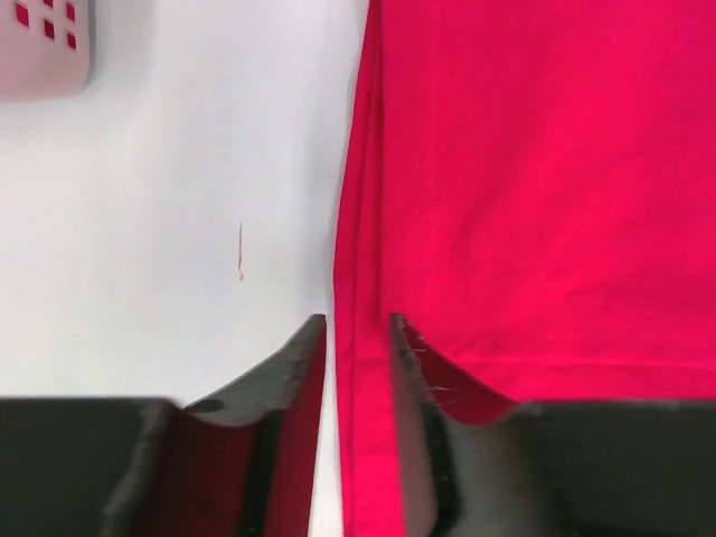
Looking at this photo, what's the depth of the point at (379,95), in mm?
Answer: 169 mm or so.
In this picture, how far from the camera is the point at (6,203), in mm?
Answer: That's 206 mm.
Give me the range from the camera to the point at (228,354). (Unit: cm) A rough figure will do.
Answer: Approximately 20 cm.
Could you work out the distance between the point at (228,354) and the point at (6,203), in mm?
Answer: About 129 mm apart.
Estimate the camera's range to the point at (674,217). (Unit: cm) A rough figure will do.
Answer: Estimated at 16 cm.
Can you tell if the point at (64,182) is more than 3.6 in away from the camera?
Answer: yes
